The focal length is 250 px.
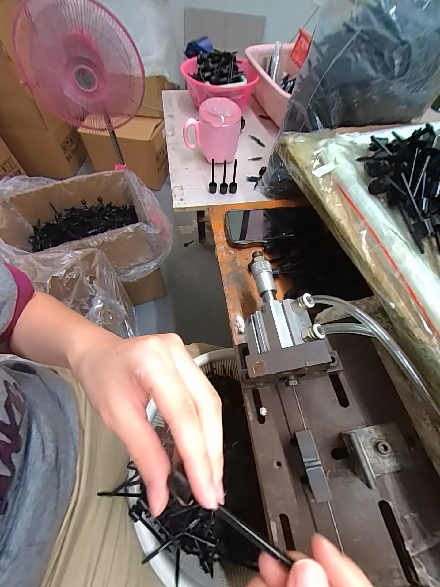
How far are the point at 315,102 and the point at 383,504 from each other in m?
0.48

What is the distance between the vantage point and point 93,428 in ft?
1.24

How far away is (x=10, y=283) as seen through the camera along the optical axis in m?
0.25

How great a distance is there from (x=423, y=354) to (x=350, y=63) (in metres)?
0.37

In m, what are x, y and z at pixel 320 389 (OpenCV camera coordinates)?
(0.105, 0.100, 0.256)

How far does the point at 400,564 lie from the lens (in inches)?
7.45

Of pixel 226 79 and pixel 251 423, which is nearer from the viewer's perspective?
pixel 251 423

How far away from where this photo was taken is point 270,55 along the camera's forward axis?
25.57 inches

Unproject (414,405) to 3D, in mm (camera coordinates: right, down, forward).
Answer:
(191, 110, 242)

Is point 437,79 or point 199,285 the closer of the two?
point 437,79

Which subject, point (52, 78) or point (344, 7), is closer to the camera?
point (344, 7)

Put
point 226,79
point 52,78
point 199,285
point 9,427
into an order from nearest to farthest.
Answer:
point 9,427 < point 226,79 < point 52,78 < point 199,285

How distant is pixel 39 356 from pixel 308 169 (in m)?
0.37

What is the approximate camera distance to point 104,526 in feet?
1.10

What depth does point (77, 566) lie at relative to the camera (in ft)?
1.00

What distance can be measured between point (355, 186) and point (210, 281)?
1.01 m

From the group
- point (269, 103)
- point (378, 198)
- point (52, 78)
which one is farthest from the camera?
point (52, 78)

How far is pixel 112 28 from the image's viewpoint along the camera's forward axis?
701mm

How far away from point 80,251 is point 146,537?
26.08 inches

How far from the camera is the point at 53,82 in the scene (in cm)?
76.8

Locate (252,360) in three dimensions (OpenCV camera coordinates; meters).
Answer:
(0.029, 0.060, 0.220)

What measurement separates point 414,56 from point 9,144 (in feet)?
6.10

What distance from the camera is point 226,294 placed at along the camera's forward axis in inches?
14.30
